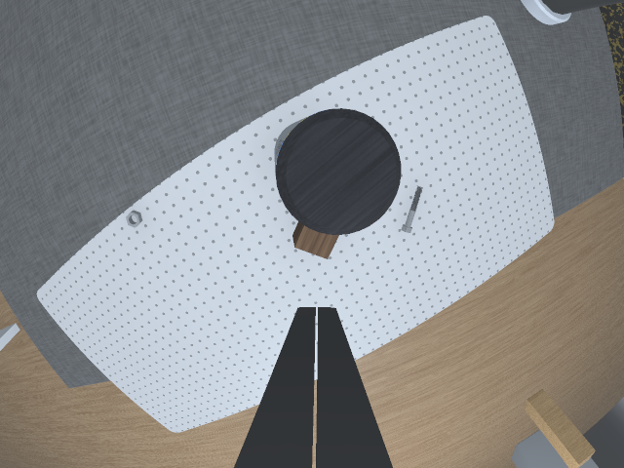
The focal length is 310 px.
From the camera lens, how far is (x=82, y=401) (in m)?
1.098

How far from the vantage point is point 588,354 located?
155.4cm

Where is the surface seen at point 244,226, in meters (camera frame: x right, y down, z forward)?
(-0.058, -0.006, 0.259)

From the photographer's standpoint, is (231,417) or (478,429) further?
(478,429)

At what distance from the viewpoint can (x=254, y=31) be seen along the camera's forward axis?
20.8 cm

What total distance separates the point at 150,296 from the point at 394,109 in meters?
0.285

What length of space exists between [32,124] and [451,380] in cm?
168.6

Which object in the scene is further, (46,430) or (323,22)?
(46,430)

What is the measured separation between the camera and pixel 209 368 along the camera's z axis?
0.999ft

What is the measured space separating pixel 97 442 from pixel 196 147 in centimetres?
202.9

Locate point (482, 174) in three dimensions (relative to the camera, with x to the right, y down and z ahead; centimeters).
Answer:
(16.9, -6.0, 27.0)

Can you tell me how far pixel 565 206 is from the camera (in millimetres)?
300

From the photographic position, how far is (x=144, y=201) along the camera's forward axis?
0.240m

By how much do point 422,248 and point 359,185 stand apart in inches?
7.53

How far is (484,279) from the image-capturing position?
1.024 ft

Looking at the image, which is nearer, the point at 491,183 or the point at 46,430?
the point at 491,183

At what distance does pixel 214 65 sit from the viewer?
0.213m
